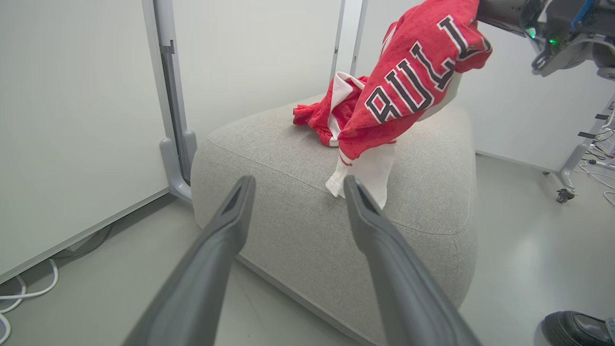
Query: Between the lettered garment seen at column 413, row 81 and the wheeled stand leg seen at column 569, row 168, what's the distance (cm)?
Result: approximately 159.1 cm
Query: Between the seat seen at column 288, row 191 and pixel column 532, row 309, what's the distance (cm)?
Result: approximately 71.4 cm
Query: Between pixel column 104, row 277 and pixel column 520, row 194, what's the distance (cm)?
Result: approximately 156.7 cm
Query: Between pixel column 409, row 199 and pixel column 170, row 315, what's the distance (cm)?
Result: approximately 33.7 cm
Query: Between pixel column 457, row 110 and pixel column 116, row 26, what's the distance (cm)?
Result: approximately 105.7 cm
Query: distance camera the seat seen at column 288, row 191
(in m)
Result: approximately 0.381 m
